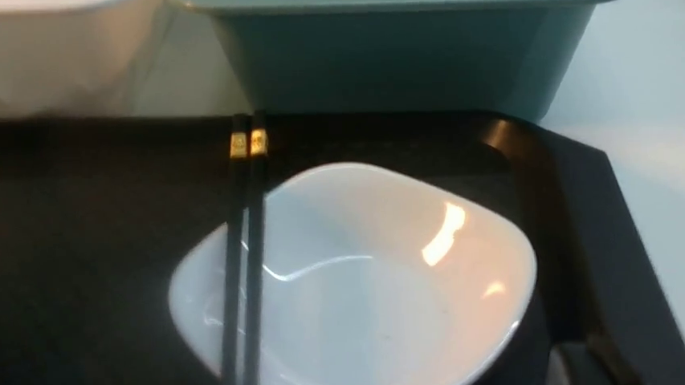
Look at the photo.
Input: Out of pixel (577, 25) and pixel (234, 296), which one is the farther away? Tell me briefly.
Output: That would be pixel (577, 25).
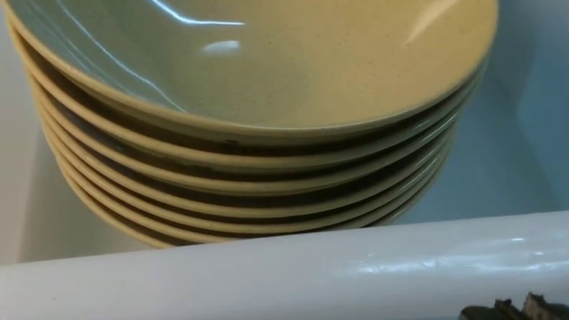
Input: Out of pixel (78, 24) and pixel (254, 178), which one is the farther away? Tell me briefly.
Output: That would be pixel (78, 24).
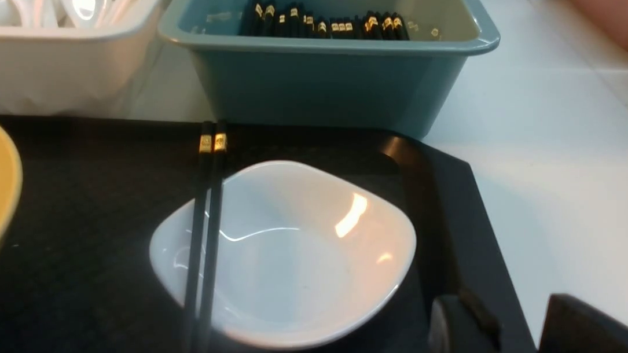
Input: Out of pixel (199, 100) and pixel (42, 267), which one is the farther away? Tell me briefly.
Output: That would be pixel (199, 100).
